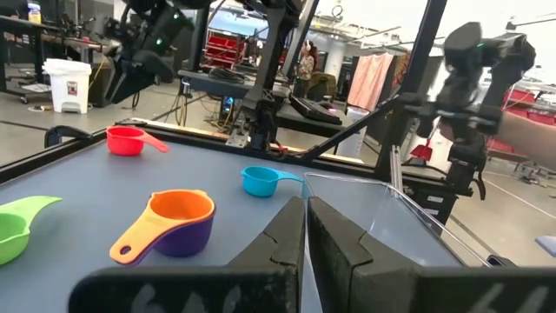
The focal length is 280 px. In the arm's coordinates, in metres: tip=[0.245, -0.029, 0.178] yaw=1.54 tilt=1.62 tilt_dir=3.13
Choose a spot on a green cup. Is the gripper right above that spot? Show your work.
Green cup: at (20, 211)
Spot straight below the gripper: below the picture
Offset right in the picture ≈ -0.280 m
Offset up in the picture ≈ 0.184 m
Picture right, in the arm's axes = (cos(yaw), sin(yaw)) = (cos(1.54), sin(1.54)) = (0.031, 1.000)
Picture up, in the arm's axes = (-sin(yaw), cos(yaw)) = (-1.000, 0.031)
Move = offset right * picture right + offset up * picture up = -0.280 * (0.031, 1.000) + 0.184 * (-1.000, 0.031) = (-0.193, -0.274) m
Goal = tip + move = (0.245, -0.029) + (-0.193, -0.274) = (0.052, -0.303) m
Distance to move = sqrt((-0.193)^2 + (-0.274)^2) = 0.335 m
Lined up (within 0.02 m)? 0.335 >= 0.02, so no
